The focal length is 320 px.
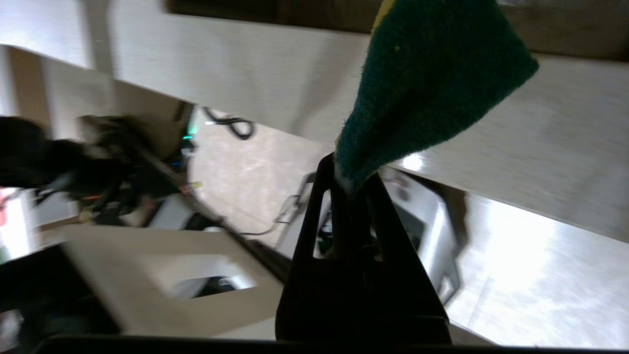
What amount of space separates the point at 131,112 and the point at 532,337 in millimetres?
2323

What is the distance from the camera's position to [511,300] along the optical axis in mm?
1039

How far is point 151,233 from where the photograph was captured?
1.141ft

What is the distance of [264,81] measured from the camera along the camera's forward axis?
32.1cm

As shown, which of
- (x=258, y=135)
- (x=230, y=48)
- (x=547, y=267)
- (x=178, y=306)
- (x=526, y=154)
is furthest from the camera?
(x=258, y=135)

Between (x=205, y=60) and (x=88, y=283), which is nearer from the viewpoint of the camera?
(x=88, y=283)

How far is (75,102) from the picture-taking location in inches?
93.40

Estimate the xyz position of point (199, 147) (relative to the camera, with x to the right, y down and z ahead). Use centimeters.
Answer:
(-62.4, -17.0, 173.1)

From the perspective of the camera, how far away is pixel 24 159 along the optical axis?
16.32 inches

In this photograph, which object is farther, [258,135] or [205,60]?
[258,135]

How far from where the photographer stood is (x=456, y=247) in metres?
0.91

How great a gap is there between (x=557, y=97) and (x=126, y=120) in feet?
7.65

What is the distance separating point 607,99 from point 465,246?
3.321 ft

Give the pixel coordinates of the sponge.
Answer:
(427, 78)

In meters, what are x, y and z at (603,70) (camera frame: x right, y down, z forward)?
(0.171, -0.064, 0.186)

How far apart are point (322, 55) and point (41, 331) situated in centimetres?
28.6

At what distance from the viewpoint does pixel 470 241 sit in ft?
3.55

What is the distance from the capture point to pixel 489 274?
106.4 centimetres
